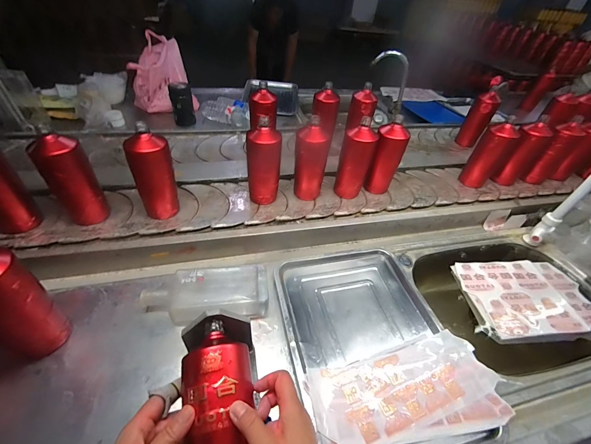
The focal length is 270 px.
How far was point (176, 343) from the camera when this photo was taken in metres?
0.461

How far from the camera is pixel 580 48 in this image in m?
1.676

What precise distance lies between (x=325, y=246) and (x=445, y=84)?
2.365m

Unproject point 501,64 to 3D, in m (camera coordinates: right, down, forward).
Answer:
(1.585, -1.210, 2.086)

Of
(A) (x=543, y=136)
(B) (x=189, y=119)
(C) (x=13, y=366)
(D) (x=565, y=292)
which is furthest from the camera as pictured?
(B) (x=189, y=119)

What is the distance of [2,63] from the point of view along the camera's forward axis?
0.847m

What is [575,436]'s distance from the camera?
0.402m

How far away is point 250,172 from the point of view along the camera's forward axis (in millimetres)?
665

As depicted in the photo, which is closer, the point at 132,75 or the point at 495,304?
the point at 495,304

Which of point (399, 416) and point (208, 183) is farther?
point (208, 183)

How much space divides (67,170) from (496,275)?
3.144 feet

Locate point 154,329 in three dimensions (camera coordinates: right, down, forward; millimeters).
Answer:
(-246, 187, 473)

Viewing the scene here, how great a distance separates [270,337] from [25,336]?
366 mm

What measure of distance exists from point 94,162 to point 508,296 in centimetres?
116.8

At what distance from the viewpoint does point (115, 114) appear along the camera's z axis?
3.220 feet

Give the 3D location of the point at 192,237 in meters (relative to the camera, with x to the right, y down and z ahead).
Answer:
(-0.225, 0.034, 0.597)

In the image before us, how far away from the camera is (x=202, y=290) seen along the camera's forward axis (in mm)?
492

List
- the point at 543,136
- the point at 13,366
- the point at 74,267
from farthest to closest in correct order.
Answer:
the point at 543,136
the point at 74,267
the point at 13,366

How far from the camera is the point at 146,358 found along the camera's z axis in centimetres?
44.1

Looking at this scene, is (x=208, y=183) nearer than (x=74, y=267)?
No

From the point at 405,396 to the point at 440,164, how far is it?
755 millimetres

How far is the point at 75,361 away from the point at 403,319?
1.854ft

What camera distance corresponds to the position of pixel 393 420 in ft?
1.292
